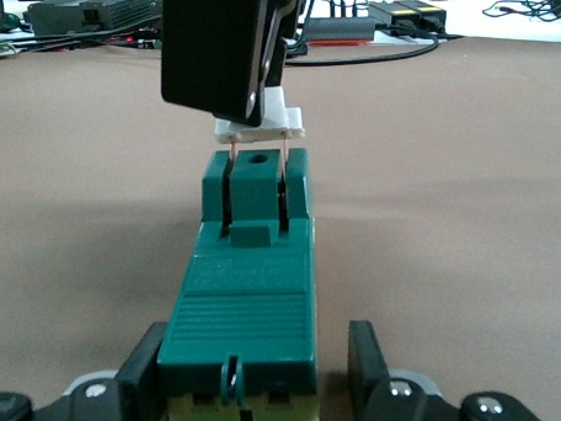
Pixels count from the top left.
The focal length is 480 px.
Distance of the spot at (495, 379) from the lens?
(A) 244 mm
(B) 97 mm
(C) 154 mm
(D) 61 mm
(C) 154 mm
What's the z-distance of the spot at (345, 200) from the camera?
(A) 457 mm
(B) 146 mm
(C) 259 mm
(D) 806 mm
(C) 259 mm
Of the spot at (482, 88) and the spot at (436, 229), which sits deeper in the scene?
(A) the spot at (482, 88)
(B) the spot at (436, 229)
(A) the spot at (482, 88)
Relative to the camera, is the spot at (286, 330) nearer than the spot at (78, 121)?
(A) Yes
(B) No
(A) Yes
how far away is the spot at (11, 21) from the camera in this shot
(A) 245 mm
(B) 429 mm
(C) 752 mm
(C) 752 mm
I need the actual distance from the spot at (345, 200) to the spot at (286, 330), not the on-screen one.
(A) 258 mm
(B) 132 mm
(B) 132 mm
